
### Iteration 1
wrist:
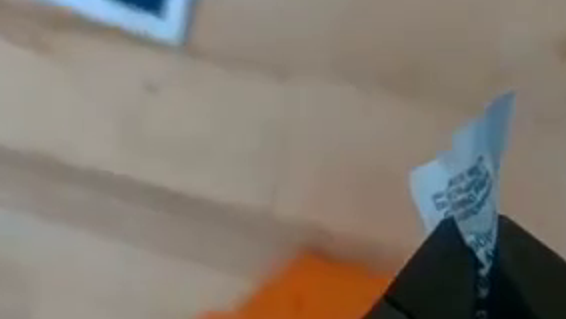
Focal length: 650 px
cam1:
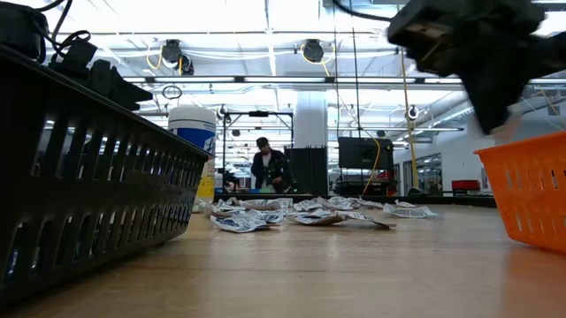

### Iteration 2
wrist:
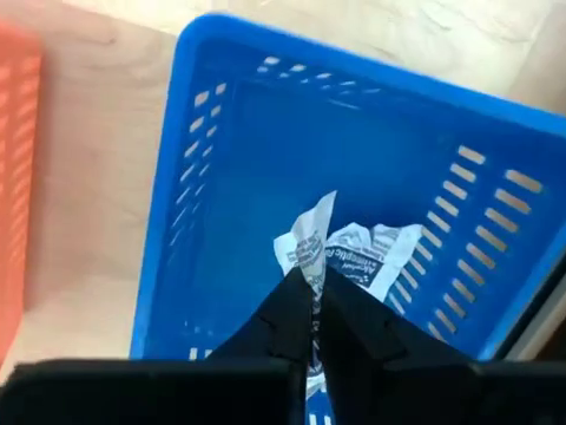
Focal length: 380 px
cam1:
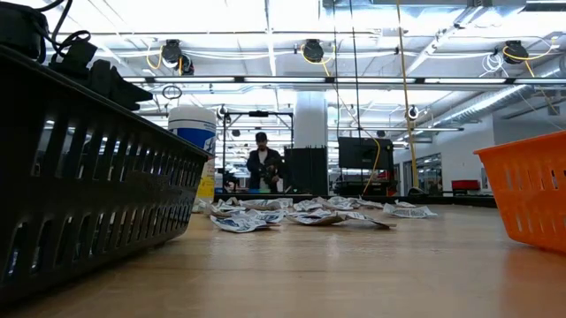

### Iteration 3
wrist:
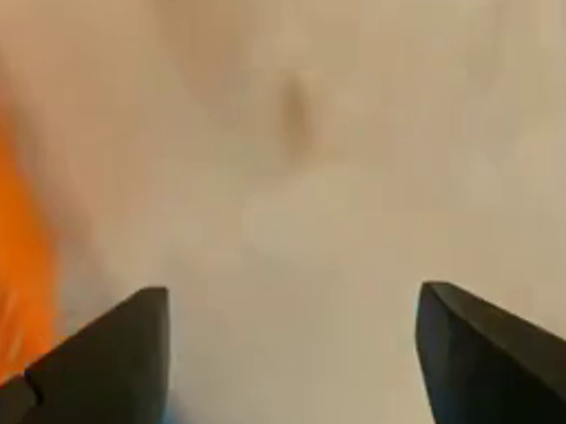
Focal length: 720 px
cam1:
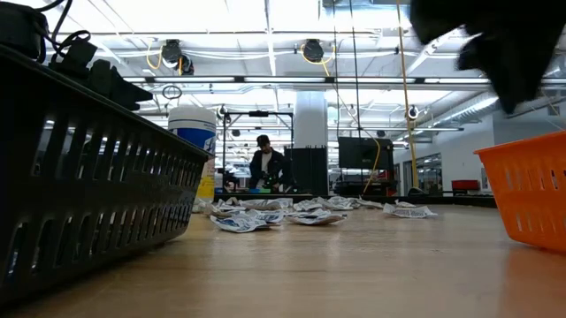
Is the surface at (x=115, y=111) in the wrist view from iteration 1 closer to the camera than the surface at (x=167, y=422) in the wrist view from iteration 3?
Yes

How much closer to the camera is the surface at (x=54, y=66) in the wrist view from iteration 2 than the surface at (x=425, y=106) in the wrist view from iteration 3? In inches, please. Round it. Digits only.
3

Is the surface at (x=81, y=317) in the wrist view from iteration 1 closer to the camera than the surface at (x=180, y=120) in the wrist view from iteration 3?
No

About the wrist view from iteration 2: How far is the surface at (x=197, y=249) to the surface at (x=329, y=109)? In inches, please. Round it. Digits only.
3

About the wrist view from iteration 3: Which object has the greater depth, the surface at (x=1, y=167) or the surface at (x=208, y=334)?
surface at (x=208, y=334)

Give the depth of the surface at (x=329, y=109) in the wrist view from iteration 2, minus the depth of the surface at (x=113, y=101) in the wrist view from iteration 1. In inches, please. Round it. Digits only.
-3

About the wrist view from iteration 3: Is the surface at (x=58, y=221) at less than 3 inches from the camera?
No

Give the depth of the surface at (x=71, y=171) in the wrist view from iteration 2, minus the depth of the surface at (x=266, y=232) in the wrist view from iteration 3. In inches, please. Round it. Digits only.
-3

